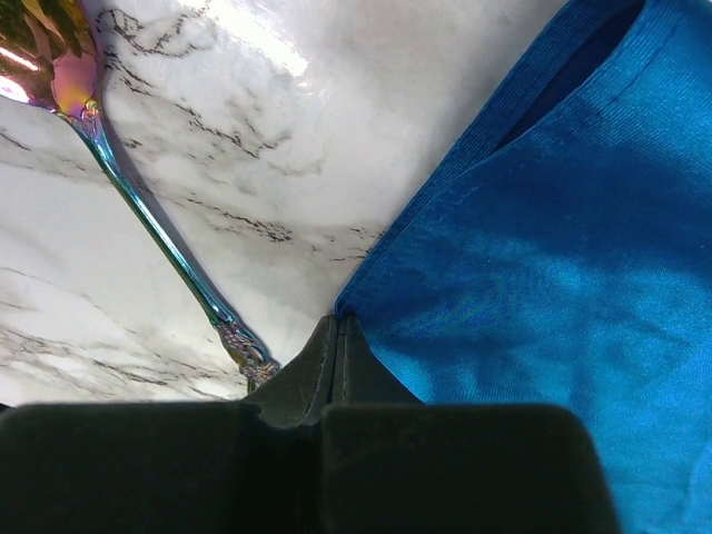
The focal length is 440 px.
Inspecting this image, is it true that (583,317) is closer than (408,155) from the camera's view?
No

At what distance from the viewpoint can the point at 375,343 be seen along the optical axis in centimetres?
15.6

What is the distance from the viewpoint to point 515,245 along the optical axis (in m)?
0.124

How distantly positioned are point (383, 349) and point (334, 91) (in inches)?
3.57

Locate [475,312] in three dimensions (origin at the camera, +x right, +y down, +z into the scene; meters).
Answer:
(0.038, 0.014, 0.142)

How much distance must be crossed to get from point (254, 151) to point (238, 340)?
0.076 metres

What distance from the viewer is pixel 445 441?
1.26 inches

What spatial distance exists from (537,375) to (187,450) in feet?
0.503

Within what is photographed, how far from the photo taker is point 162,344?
16.8 cm

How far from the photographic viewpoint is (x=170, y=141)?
0.376 ft

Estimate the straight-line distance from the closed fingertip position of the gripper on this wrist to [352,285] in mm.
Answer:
18

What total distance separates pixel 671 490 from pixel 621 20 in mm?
214

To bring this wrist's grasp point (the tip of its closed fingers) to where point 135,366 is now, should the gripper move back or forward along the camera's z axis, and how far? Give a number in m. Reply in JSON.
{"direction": "forward", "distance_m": 0.030}

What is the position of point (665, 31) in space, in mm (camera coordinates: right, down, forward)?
(61, -47, 86)

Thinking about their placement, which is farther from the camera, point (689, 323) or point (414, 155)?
point (689, 323)

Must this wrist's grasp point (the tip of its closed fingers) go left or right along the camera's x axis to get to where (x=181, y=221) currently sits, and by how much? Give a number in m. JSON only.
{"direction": "left", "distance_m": 0.047}

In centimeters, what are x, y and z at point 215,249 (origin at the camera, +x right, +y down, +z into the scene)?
(-4.5, -0.6, 13.6)

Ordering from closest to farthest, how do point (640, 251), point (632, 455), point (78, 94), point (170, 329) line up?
point (78, 94) → point (640, 251) → point (170, 329) → point (632, 455)

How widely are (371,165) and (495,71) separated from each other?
3.6cm

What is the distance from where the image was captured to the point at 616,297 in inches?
5.31

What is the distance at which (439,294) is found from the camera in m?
0.139

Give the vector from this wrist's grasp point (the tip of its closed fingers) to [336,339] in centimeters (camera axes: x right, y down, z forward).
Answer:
(0.0, 0.0, -3.0)

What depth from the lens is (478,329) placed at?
14.7cm

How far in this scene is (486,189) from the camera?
0.112 meters

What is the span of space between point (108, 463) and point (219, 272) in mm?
115

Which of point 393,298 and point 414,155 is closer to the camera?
point 414,155

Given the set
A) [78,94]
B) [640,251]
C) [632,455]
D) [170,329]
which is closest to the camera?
[78,94]
